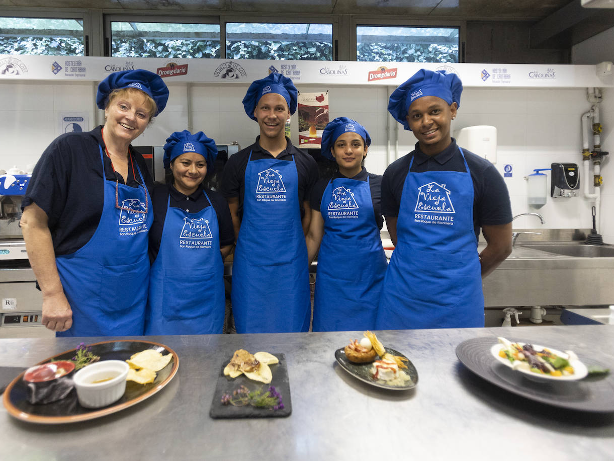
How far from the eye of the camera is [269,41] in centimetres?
370

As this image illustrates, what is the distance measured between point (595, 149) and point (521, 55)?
126cm

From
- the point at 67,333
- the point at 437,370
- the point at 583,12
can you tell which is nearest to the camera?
the point at 437,370

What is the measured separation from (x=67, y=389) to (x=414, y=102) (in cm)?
154

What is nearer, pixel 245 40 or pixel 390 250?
pixel 390 250

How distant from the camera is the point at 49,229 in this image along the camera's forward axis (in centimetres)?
144

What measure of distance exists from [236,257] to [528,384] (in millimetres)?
1623

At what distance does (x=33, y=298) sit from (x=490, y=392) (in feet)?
9.13

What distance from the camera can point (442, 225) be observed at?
5.12 ft

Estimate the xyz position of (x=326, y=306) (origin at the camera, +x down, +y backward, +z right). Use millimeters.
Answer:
(436, -2066, 109)

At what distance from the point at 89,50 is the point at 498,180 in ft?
12.7

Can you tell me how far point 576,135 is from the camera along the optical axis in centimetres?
358

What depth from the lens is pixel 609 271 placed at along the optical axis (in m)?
2.76

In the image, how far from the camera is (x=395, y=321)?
160 centimetres

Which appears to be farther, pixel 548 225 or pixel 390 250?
pixel 548 225

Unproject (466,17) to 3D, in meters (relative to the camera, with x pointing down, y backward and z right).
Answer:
(-2.22, -3.79, 1.67)

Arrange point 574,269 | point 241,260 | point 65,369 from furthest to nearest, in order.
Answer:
1. point 574,269
2. point 241,260
3. point 65,369

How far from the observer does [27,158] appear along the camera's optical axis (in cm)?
317

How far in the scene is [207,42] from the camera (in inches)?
144

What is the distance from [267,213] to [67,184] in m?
0.98

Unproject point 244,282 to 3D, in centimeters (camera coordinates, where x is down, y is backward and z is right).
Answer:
(30, -208, -36)

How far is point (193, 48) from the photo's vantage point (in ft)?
11.9
